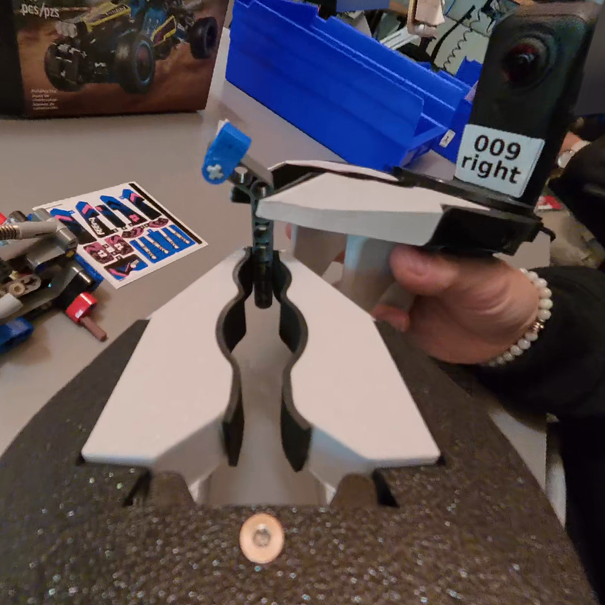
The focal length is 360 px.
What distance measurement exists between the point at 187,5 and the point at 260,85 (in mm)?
181

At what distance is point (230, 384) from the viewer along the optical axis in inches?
3.05

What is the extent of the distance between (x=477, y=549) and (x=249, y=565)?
3.3cm

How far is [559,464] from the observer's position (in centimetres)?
30.1

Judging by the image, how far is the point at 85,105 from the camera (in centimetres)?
29.2

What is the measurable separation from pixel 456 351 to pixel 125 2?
13.86 inches

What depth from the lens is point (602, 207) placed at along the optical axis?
968 mm

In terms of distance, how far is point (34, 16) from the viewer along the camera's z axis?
225mm

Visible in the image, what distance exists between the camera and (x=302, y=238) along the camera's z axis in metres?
0.16

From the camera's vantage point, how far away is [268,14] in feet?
1.36

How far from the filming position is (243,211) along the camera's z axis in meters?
0.31

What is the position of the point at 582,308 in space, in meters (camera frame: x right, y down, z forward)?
(0.183, 0.003, 0.263)

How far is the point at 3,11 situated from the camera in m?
0.21

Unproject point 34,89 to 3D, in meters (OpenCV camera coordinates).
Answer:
(-0.212, -0.168, 0.254)

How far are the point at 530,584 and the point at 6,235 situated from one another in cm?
19.0

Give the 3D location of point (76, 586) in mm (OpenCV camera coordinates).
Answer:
(-29, 36, 43)
